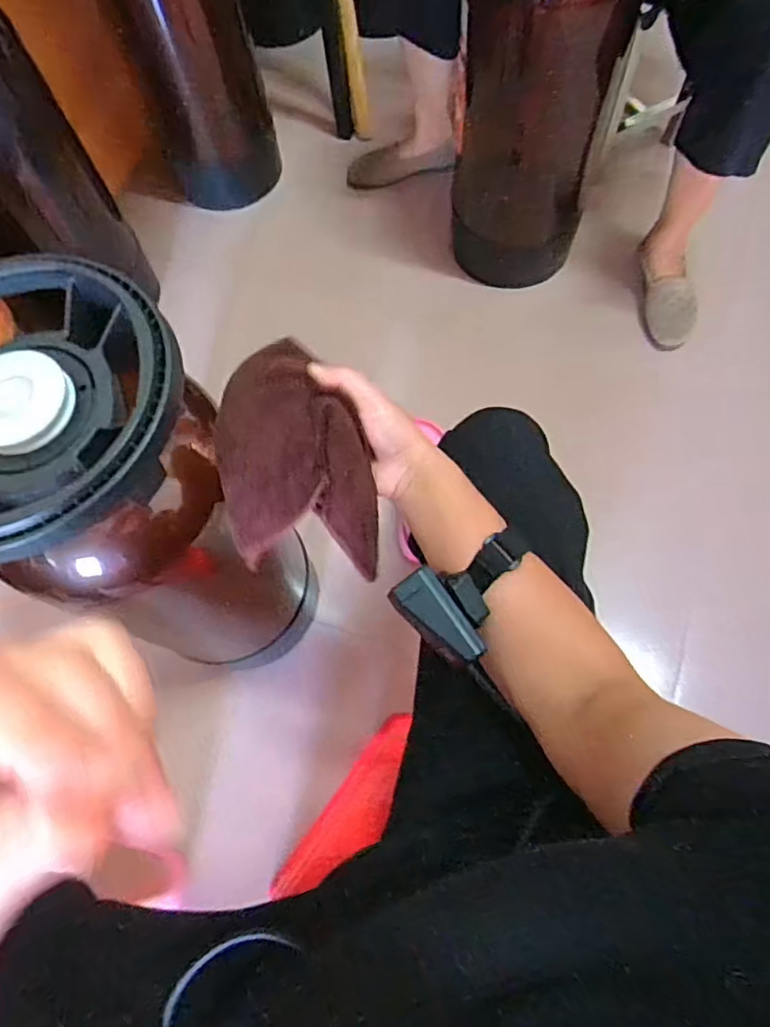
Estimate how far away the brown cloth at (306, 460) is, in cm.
44.6
